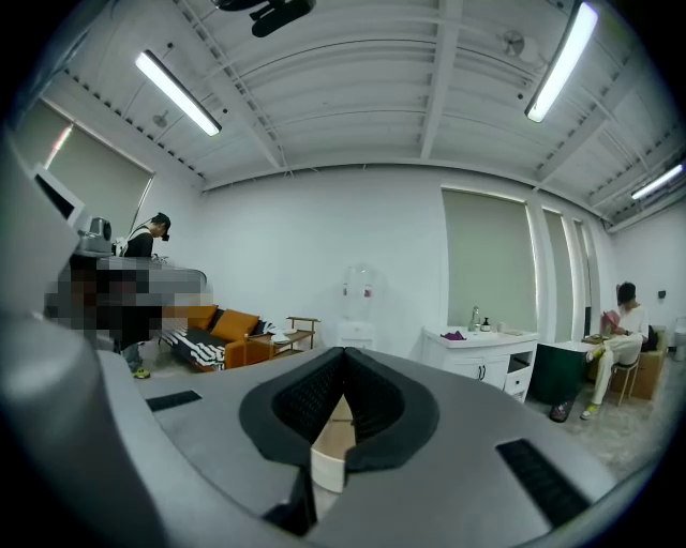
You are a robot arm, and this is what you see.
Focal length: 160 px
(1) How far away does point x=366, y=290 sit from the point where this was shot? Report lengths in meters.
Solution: about 1.29 meters
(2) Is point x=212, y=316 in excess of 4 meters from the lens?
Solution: no
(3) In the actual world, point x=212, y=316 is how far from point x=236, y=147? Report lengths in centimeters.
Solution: about 237 centimeters
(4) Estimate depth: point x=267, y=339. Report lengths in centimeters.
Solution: about 107 centimeters
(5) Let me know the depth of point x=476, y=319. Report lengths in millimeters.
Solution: about 1313 millimeters
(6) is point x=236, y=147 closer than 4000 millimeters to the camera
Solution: yes
